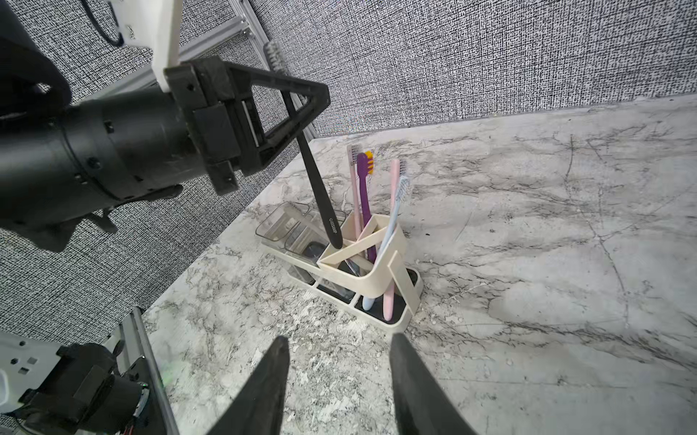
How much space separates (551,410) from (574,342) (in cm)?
6.3

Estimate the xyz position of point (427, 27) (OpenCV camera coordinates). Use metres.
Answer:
(0.180, -0.352, 0.498)

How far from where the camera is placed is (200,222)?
734 millimetres

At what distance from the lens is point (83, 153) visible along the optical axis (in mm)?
128

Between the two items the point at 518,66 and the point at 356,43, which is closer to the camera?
the point at 518,66

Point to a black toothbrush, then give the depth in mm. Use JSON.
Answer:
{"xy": [318, 187], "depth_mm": 218}

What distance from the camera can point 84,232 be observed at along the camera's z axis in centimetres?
57.1

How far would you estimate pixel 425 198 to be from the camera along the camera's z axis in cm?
45.6

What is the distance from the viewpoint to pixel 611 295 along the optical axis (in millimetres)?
237

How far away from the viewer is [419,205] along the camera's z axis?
0.450 meters

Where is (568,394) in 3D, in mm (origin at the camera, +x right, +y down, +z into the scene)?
(193, 144, 205)

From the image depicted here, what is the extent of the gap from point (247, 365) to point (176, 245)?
1.564 ft

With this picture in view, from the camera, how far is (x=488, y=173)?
42.6 centimetres

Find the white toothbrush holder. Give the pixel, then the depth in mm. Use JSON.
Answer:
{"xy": [399, 280], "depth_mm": 266}

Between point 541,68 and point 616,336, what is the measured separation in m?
0.411

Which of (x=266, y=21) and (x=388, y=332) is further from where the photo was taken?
(x=266, y=21)

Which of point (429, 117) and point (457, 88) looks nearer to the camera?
point (457, 88)

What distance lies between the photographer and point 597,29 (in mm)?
361

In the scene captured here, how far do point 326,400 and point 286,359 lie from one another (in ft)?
0.827
